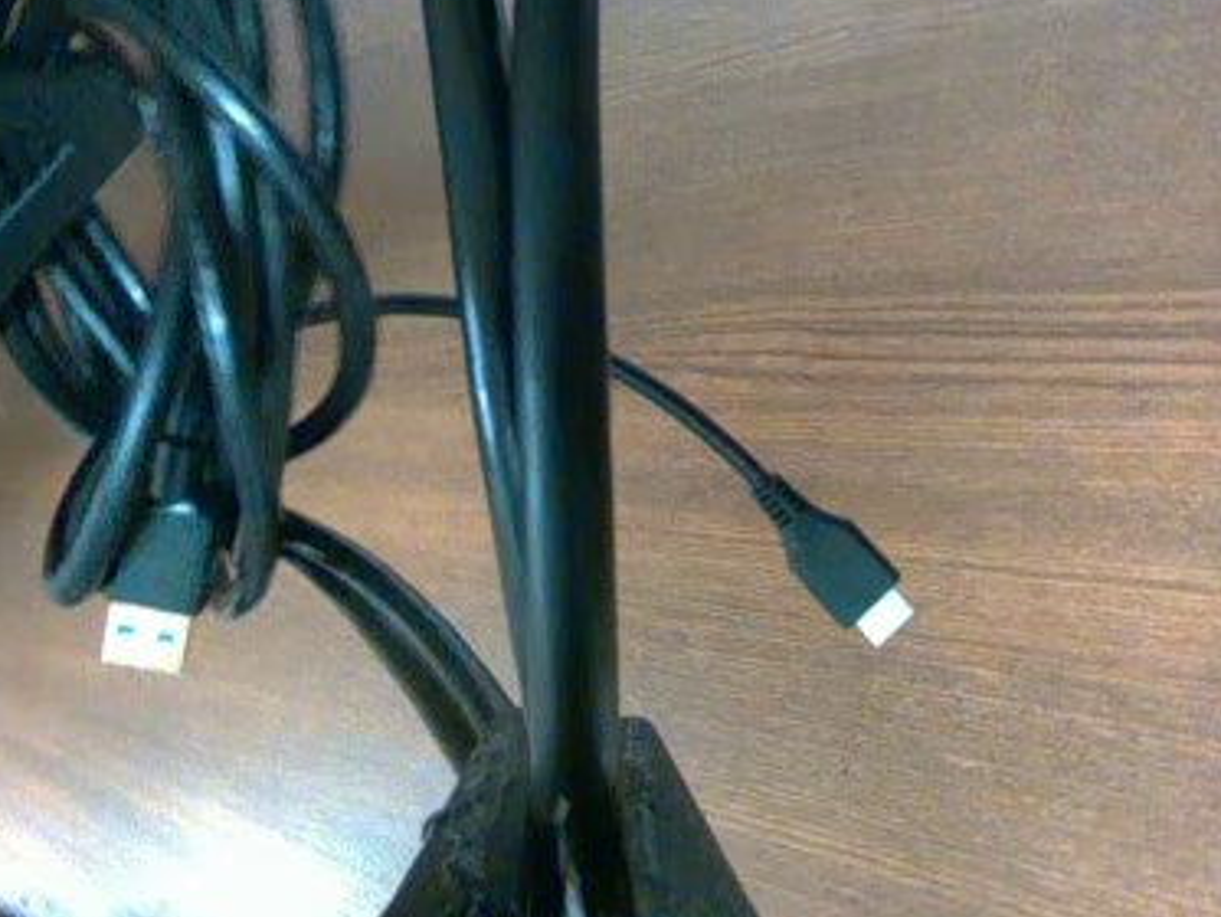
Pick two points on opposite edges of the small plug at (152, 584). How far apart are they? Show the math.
True span ≈ 1.6 cm
Edges: (115, 571), (204, 603)
Span in the image = sqrt((204 - 115)^2 + (603 - 571)^2) = 95 px
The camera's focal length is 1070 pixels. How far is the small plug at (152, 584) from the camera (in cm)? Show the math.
Distance from the camera = focal length * true span / span in the image = 1070 * 1.6 / 95 = 18.0 cm
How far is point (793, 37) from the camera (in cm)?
52.3
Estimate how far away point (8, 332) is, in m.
0.21
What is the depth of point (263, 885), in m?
0.49
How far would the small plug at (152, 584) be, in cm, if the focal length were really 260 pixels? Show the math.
Distance from the camera = focal length * true span / span in the image = 260 * 1.6 / 95 = 4.4 cm
